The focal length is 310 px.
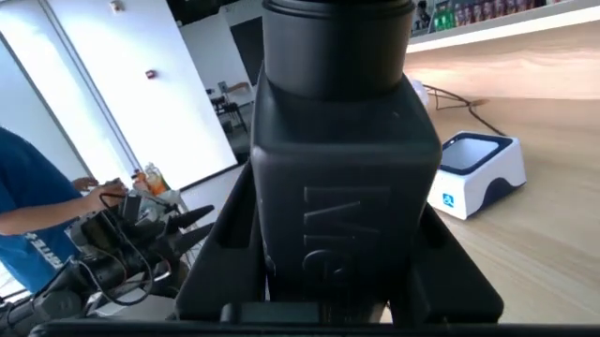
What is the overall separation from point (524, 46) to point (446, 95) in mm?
245

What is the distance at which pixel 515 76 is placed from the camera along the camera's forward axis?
2.174ft

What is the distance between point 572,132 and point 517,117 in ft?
0.41

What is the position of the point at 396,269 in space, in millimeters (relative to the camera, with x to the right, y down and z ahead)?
(25, 25, 77)

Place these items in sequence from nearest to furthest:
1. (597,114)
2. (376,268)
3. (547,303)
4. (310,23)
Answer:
(310,23) → (376,268) → (547,303) → (597,114)

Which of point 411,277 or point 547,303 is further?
point 547,303

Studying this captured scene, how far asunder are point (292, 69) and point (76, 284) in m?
0.61

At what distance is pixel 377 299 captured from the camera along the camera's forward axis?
0.281ft

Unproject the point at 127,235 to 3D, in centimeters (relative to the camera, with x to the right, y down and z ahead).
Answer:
(-29.4, 11.3, 52.6)

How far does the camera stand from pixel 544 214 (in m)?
0.34

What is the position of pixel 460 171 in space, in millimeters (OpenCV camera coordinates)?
(198, 2, 371)

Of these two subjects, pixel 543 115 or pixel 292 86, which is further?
pixel 543 115

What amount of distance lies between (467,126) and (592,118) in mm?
189

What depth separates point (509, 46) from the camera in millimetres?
645

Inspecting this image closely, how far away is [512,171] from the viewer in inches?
15.02

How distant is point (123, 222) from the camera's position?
20.66 inches

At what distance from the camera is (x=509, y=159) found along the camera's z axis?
0.38 meters

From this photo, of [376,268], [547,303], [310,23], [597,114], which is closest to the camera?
[310,23]

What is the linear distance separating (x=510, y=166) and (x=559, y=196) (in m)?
0.06

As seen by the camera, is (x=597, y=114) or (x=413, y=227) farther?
(x=597, y=114)

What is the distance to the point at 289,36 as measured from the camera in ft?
0.19

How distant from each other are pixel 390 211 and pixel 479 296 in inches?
1.16

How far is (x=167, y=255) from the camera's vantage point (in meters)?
0.54
